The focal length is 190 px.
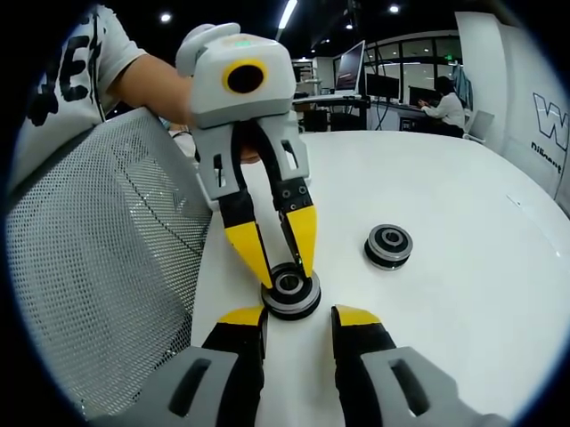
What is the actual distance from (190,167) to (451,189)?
0.428m

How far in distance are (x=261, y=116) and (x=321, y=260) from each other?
131mm

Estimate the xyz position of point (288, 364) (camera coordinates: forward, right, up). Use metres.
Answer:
(0.095, -0.003, -0.094)

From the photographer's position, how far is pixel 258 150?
0.493ft

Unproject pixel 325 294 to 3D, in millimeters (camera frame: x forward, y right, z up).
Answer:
(136, 25, -58)

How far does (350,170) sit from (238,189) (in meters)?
0.234

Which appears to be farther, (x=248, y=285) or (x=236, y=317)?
(x=248, y=285)

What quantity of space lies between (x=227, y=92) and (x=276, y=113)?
4.6 cm

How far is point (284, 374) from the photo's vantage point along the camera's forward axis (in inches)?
3.50

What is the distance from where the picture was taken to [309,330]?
4.46 inches

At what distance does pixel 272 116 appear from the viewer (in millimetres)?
134

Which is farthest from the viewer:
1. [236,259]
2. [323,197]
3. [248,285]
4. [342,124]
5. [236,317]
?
[342,124]

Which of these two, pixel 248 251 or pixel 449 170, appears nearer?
pixel 248 251

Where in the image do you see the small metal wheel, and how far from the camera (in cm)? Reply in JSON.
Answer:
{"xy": [291, 292], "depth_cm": 11.9}

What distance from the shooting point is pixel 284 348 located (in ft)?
0.341

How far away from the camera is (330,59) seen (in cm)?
357.8

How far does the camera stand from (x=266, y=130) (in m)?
0.132

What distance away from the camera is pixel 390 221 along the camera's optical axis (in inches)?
7.57
